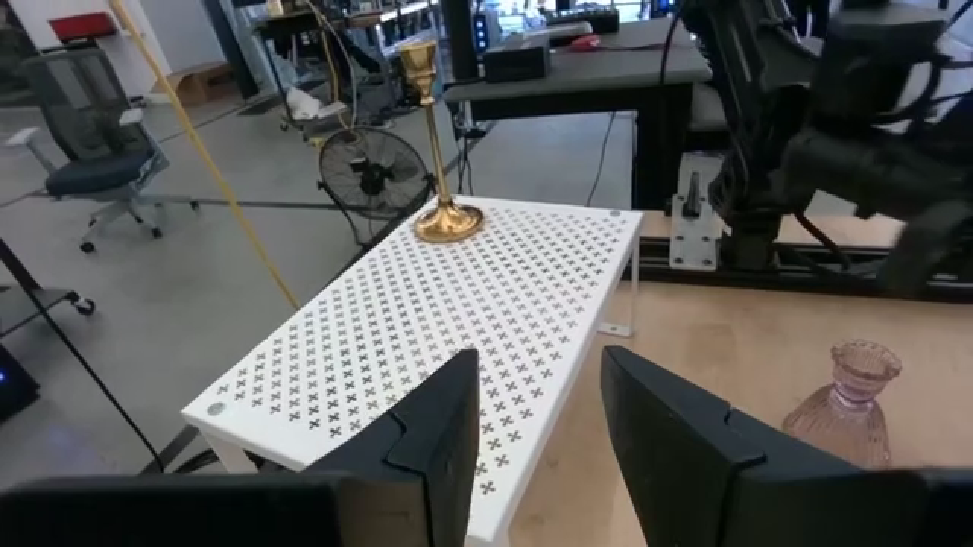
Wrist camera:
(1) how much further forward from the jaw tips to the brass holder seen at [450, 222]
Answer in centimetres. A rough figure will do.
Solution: approx. 34 cm
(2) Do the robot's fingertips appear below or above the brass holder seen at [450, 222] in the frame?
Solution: below
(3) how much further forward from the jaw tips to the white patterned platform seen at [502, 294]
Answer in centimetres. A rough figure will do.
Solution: approx. 24 cm
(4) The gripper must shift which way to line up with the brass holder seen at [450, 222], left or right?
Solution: left
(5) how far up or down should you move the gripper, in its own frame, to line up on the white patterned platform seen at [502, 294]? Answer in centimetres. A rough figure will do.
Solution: down by 8 cm
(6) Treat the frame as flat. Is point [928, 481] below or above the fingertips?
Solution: below
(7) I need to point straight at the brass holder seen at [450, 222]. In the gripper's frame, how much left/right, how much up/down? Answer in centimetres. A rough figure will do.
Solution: left by 5 cm / down by 5 cm
